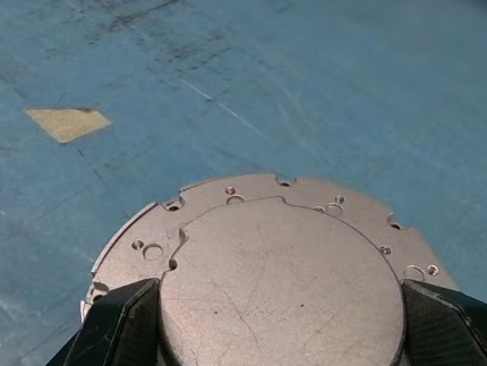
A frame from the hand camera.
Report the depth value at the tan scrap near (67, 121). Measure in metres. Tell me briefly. From the viewpoint of this photo, the tan scrap near (67, 121) is 0.183 m away.
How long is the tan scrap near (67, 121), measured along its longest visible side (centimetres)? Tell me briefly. The longest side of the tan scrap near (67, 121) is approximately 2.7 cm.
